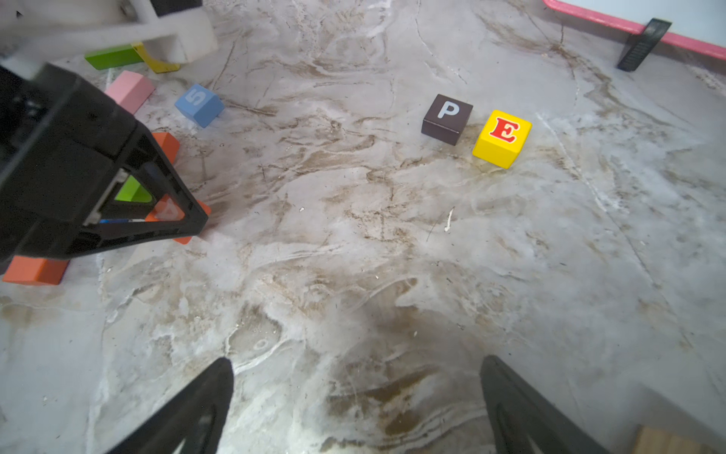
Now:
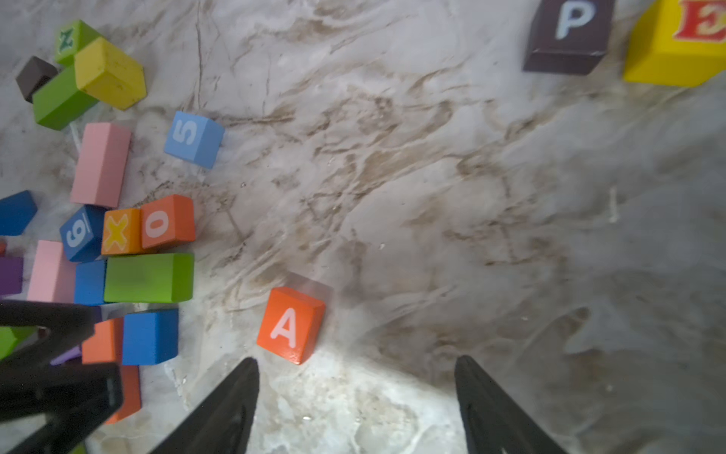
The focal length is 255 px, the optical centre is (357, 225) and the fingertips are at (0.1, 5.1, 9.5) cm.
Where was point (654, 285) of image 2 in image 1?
[458, 273]
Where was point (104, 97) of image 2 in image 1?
[147, 60]
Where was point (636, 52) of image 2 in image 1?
[477, 139]
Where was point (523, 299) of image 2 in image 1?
[380, 264]
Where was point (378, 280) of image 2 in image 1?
[291, 230]
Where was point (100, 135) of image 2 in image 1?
[131, 80]
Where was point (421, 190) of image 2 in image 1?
[340, 181]
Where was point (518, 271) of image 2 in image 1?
[382, 246]
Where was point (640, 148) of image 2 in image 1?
[471, 193]
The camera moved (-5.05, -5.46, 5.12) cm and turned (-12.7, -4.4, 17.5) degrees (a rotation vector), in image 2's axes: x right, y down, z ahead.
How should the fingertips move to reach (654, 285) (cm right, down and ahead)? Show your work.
Match in image 1: (458, 273)
Lens distortion: small
Without the rotation = (458, 273) rotated by (12.7, 4.4, -17.5) degrees = (482, 181)
Parallax in x = 482 − 654 = -172 px
Pixels from centre = 482 − 357 = 125 px
Depth = (focal length × move right − pixels from centre × move ahead) ÷ parallax = (255 × (-5.05) − 125 × 5.12) ÷ (-172) = (-1287.75 − 640) ÷ (-172) = -1927.75 ÷ (-172) = 11.2 cm
Right of the camera = (x − centre x) × depth ÷ focal length = (654 − 357) × 11.2 ÷ 255 = 13.0 cm
Down from the camera = (y − centre y) × depth ÷ focal length = (285 − 225) × 11.2 ÷ 255 = 2.6 cm
From the fingertips = (right, down, depth) − fingertips = (13.0, 2.6, 11.2) − (0.1, 5.1, 9.5) = (12.9, -2.5, 1.7) cm
Between the fingers? no
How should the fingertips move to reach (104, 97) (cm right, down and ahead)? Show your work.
Match in image 1: (147, 60)
Lens distortion: small, but non-square pixels can throw off triangulation
Estimated depth ≈ 19.8 cm
Right of the camera ≈ -19.7 cm
Down from the camera ≈ -9.2 cm
From the fingertips = (right, down, depth) − fingertips = (-19.7, -9.2, 19.8) − (0.1, 5.1, 9.5) = (-19.8, -14.3, 10.3) cm
Between the fingers? no
